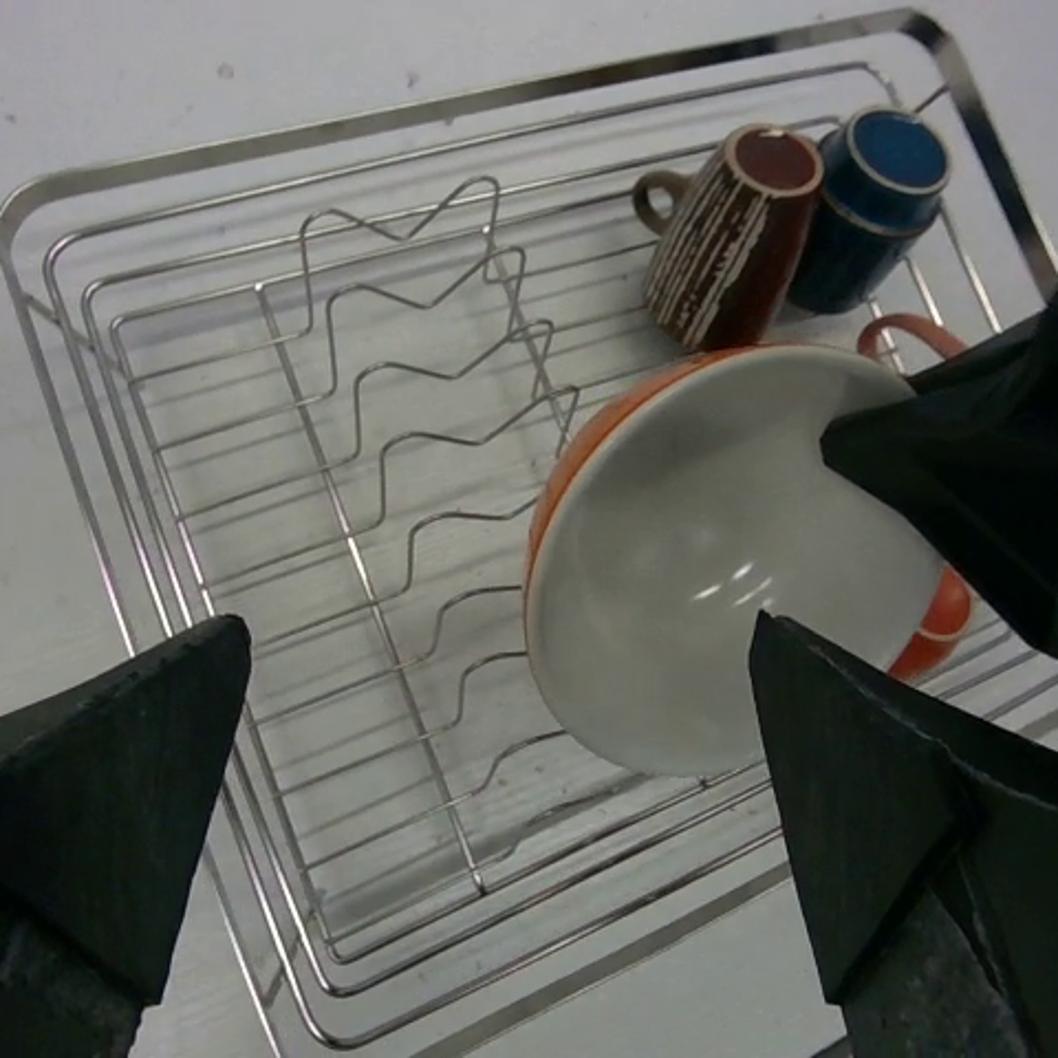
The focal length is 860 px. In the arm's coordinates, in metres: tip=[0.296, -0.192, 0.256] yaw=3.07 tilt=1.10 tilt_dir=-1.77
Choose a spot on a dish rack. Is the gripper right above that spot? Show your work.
Dish rack: pixel (320, 342)
Where the gripper would land: (381, 719)
Error right in the image: about -0.035 m
Error up in the image: about 0.170 m
Image right, in the arm's axes = (cos(yaw), sin(yaw)) = (cos(3.07), sin(3.07)) = (-0.997, 0.072)
Image up, in the arm's axes = (-sin(yaw), cos(yaw)) = (-0.072, -0.997)
Move = error right * image right + error up * image up = -0.035 * (-0.997, 0.072) + 0.170 * (-0.072, -0.997) = (0.023, -0.172) m
New position = tip + move = (0.296, -0.192) + (0.023, -0.172) = (0.319, -0.364) m
Length of the move = sqrt(0.023^2 + (-0.172)^2) = 0.174 m
Lined up (within 0.02 m)? 0.174 >= 0.02, so no
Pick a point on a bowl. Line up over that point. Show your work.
Bowl: pixel (693, 512)
Where the gripper would land: (381, 719)
Error right in the image: about 0.070 m
Error up in the image: about 0.052 m
Image right, in the arm's axes = (cos(yaw), sin(yaw)) = (cos(3.07), sin(3.07)) = (-0.997, 0.072)
Image up, in the arm's axes = (-sin(yaw), cos(yaw)) = (-0.072, -0.997)
Move = error right * image right + error up * image up = 0.070 * (-0.997, 0.072) + 0.052 * (-0.072, -0.997) = (-0.074, -0.047) m
New position = tip + move = (0.296, -0.192) + (-0.074, -0.047) = (0.222, -0.239) m
Length of the move = sqrt((-0.074)^2 + (-0.047)^2) = 0.088 m
Lined up before moving (within 0.02 m)? 0.088 >= 0.02, so no
